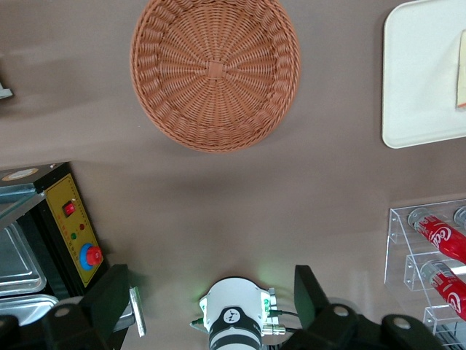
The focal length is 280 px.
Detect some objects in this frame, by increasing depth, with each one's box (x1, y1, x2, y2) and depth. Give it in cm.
white tray: [382, 0, 466, 148]; 51.5 cm
round wicker basket: [130, 0, 300, 152]; 52.5 cm
black toaster oven: [0, 163, 108, 303]; 53.2 cm
red coca-cola bottle: [408, 208, 466, 264]; 54.7 cm
red coca-cola bottle: [420, 260, 466, 320]; 55.0 cm
metal tray: [0, 222, 47, 296]; 58.4 cm
metal tray: [0, 295, 58, 326]; 60.4 cm
clear acrylic rack: [384, 199, 466, 349]; 69.9 cm

